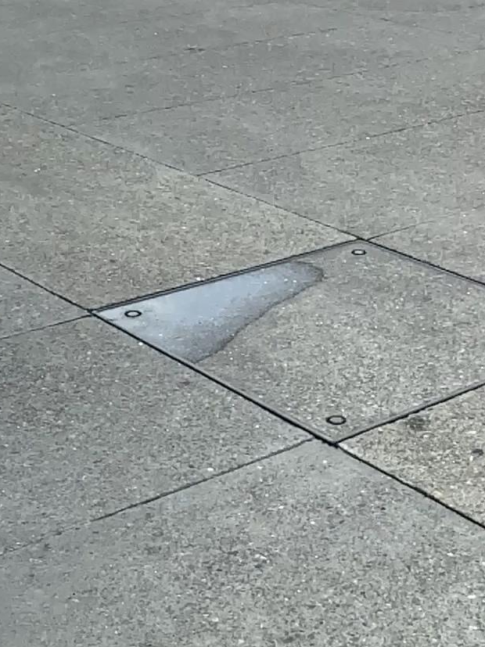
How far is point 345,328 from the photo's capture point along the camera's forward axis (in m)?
3.98

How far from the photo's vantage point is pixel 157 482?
10.1 feet

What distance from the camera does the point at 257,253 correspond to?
4604 millimetres

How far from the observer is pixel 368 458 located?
317cm

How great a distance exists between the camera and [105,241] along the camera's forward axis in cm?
472

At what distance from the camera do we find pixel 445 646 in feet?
7.96

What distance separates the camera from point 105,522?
9.48ft
